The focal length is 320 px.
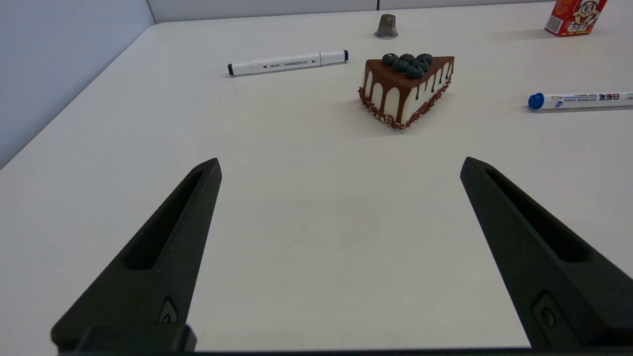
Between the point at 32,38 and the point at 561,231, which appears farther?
the point at 32,38

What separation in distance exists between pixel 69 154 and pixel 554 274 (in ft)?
1.208

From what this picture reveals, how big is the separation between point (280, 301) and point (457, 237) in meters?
0.120

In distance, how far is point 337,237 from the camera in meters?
0.213

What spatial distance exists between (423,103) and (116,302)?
295 millimetres

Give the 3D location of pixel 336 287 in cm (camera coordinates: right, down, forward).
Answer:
(0.9, 6.1, 18.6)

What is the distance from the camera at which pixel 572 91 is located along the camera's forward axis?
1.108ft

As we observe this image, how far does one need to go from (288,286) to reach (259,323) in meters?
0.026

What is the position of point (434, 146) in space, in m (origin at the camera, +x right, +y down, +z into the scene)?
(0.099, -0.031, 0.280)

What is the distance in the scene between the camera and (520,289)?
0.086 m

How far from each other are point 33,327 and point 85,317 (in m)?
0.171

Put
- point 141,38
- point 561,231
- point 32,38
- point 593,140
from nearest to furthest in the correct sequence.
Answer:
point 561,231, point 593,140, point 32,38, point 141,38

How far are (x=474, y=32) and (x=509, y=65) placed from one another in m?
0.115

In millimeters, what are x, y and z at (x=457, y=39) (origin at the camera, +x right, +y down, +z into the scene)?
(197, -207, 457)

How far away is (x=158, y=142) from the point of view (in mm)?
304

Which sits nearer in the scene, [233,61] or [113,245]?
[113,245]

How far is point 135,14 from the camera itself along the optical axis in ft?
1.702

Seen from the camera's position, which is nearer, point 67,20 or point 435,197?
point 435,197

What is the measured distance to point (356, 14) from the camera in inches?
22.13

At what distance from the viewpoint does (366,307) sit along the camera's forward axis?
0.579ft

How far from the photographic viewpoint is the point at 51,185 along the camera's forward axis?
10.43 inches

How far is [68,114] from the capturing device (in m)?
0.351

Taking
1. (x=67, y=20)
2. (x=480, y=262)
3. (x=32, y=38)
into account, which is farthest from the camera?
(x=67, y=20)
